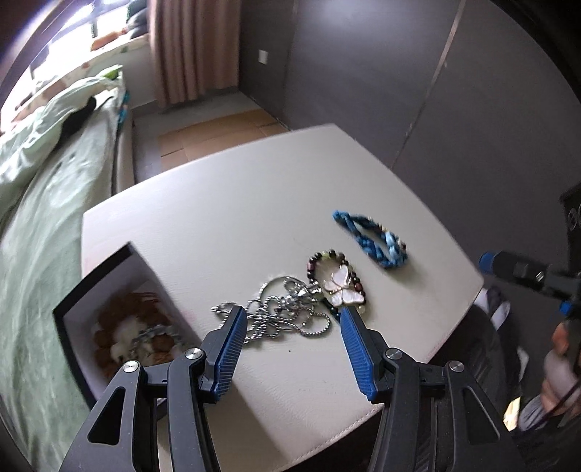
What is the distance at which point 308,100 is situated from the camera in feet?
2.743

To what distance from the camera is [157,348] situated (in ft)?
0.456

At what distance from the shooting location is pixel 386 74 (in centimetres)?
47.8

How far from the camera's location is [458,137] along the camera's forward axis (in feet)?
1.328

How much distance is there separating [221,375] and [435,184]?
2.276 feet

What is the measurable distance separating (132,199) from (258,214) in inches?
6.69

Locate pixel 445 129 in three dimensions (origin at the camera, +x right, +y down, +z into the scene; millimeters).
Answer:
(409, -328, 425)

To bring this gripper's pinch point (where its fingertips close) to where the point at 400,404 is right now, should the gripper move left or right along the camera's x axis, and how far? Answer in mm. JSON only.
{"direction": "right", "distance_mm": 32}

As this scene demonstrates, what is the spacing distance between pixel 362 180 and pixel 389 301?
16.5cm

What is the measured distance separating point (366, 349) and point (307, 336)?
106 mm

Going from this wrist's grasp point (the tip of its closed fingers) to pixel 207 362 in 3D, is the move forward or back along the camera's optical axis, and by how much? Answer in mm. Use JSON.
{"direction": "back", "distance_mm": 59}

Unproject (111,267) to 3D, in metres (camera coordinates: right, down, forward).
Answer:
(-0.142, 0.012, 0.133)

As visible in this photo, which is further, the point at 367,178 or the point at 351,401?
the point at 367,178

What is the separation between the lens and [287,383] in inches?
6.14

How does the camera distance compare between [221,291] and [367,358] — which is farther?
[221,291]

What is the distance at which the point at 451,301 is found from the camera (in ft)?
0.669

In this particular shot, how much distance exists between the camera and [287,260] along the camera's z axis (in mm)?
212

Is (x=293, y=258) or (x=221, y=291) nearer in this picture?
(x=221, y=291)

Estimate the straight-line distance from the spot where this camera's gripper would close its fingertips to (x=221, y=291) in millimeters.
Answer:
86

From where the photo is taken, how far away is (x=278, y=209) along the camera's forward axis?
242mm

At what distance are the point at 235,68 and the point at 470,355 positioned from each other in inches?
71.73

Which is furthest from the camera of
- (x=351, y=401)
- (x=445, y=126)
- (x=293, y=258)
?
(x=445, y=126)

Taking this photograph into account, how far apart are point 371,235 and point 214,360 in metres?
0.212

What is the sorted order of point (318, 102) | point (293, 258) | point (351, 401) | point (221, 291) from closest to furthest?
point (351, 401), point (221, 291), point (293, 258), point (318, 102)

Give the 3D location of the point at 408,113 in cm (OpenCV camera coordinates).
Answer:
(34.1, -40.8, 50.0)

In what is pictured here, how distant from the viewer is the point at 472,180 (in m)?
0.424

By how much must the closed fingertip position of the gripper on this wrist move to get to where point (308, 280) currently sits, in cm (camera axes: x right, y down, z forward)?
(1.5, -0.9, 7.5)
